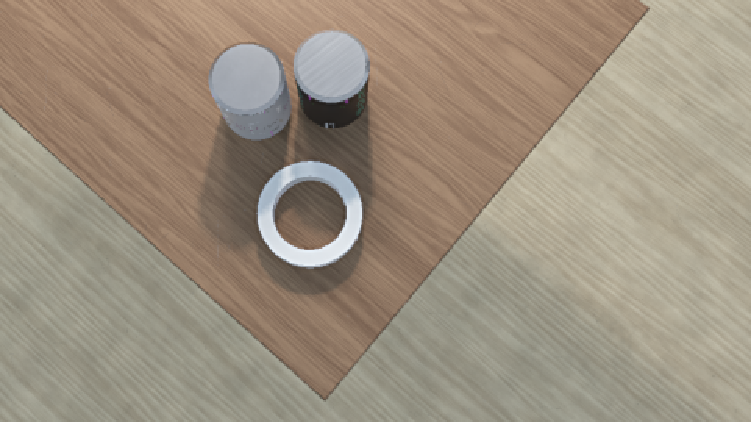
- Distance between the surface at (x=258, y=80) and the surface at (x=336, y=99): 7.7 cm
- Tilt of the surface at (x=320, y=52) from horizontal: 0 deg
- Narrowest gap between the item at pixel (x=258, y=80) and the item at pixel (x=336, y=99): 0.8 cm
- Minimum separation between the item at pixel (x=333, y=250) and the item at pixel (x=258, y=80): 4.1 cm
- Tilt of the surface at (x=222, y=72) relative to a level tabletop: 1 deg
